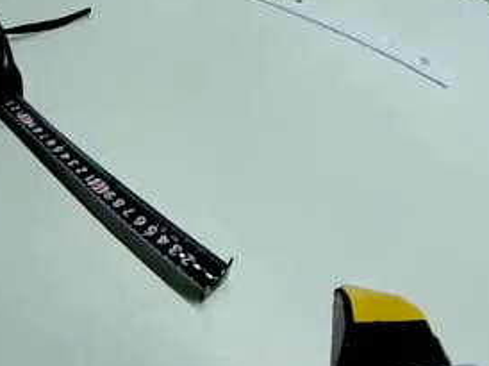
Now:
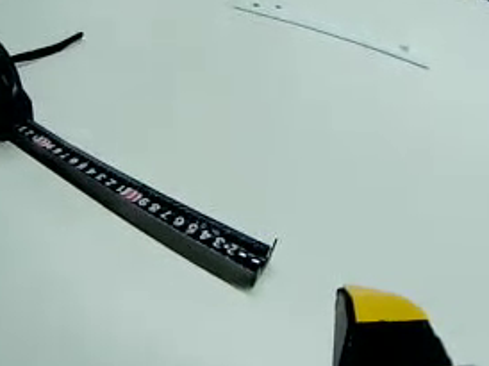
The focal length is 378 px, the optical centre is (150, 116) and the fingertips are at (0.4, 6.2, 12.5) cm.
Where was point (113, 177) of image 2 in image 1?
[84, 165]
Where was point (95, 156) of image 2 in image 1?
[71, 140]
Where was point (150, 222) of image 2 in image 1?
[111, 218]
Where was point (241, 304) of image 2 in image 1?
[195, 317]
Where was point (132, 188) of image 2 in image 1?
[101, 179]
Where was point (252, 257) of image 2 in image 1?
[206, 271]
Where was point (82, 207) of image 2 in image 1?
[53, 193]
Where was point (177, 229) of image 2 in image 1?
[136, 229]
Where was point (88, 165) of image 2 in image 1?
[64, 148]
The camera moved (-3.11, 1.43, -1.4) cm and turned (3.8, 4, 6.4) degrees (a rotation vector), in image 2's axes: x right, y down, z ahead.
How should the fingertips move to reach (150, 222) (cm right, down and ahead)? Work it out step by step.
In image 1: (111, 218)
Lens distortion: small
With the camera's turn undone = (111, 218) rotated by (-3.8, -4, -6.4) degrees = (96, 252)
Shift in x = 96 − 150 = -54 px
Pixels from centre = 96 − 150 = -54 px
Depth = (focal length × move right − pixels from centre × move ahead) / shift = (378 × (-3.11) − (-54) × (-1.4)) / (-54) = (-1175.58 − 75.6) / (-54) = -1251.18 / (-54) = 23.2 cm
Right of the camera ≈ 0.0 cm
Down from the camera ≈ 6.7 cm
Offset = (right, down, depth) − fingertips = (0.0, 6.7, 23.2) − (0.4, 6.2, 12.5) = (-0.4, 0.5, 10.7) cm
Would the fingertips close on that exact spot? no
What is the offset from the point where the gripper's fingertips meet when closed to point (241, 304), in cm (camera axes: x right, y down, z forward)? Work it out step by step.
In image 1: (195, 317)
Lens distortion: too large to triangulate
Depth by eye ≈ 19.6 cm
Right of the camera ≈ 5.3 cm
Down from the camera ≈ 10.9 cm
Offset = (right, down, depth) − fingertips = (5.3, 10.9, 19.6) − (0.4, 6.2, 12.5) = (4.9, 4.7, 7.1) cm
Would the fingertips close on that exact spot? no
